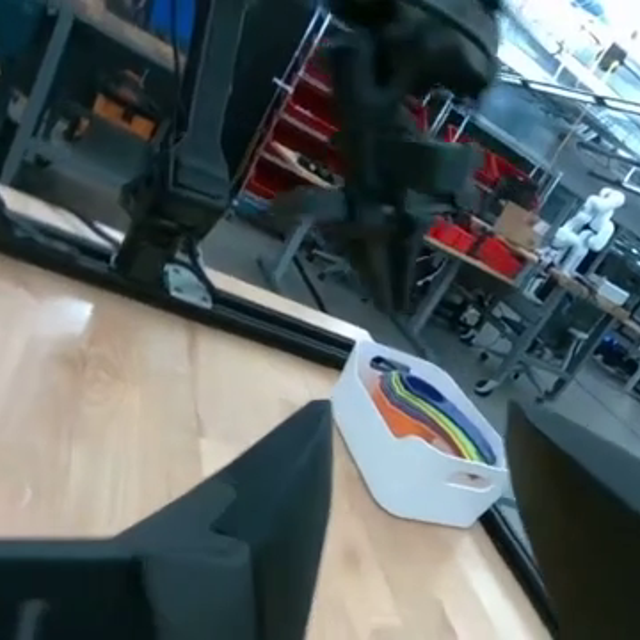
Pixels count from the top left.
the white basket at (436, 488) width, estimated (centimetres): 20
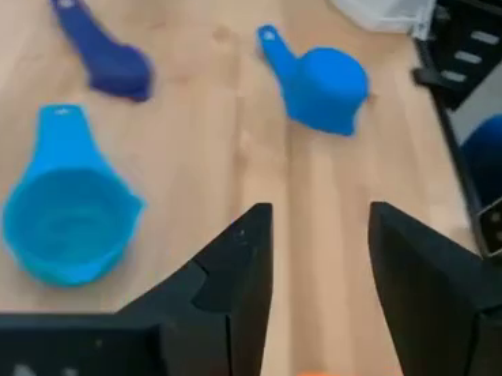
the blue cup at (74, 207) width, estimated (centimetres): 7
